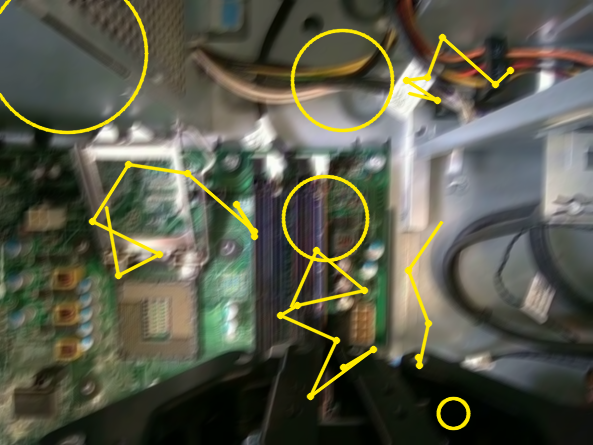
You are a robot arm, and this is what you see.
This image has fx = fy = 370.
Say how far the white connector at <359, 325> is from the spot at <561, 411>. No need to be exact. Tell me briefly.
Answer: It's about 4 inches.
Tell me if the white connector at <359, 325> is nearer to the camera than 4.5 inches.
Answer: Nope.
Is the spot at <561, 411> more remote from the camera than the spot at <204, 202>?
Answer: Nope.
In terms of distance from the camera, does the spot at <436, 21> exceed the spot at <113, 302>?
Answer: Nope.
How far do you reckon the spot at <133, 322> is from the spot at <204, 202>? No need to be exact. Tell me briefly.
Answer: Straight line: 3 inches.
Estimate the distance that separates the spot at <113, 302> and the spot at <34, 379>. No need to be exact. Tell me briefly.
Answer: Looks like 2 inches.
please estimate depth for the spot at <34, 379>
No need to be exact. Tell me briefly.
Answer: Around 7 inches.
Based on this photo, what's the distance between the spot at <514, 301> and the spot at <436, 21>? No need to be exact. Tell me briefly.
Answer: Somewhere around 6 inches.
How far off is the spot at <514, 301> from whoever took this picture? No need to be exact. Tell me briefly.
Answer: Estimated at 7 inches.
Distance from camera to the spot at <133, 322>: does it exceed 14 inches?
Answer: Nope.
